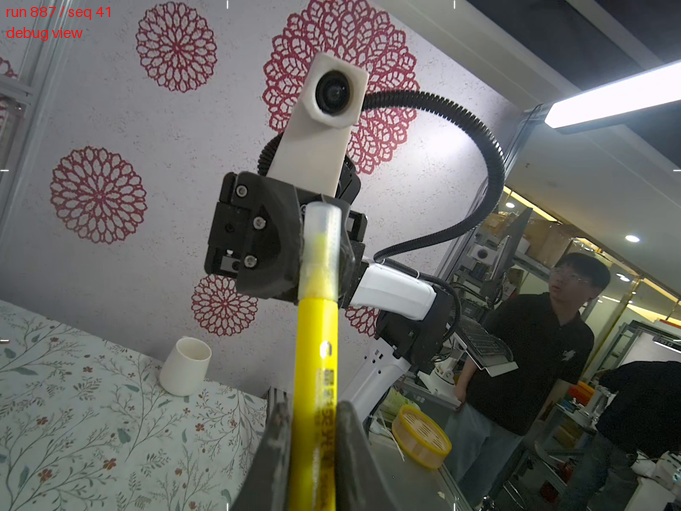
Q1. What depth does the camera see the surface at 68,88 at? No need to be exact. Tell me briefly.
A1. Looks like 22 inches.

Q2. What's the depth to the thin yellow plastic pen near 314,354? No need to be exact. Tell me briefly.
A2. Close to 3 inches.

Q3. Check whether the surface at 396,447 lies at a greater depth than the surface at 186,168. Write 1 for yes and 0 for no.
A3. 1

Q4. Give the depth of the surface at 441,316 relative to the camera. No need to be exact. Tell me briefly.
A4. Roughly 19 inches.

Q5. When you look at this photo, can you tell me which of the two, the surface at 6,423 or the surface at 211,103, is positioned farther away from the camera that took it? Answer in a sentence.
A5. The surface at 211,103 sits farther back.

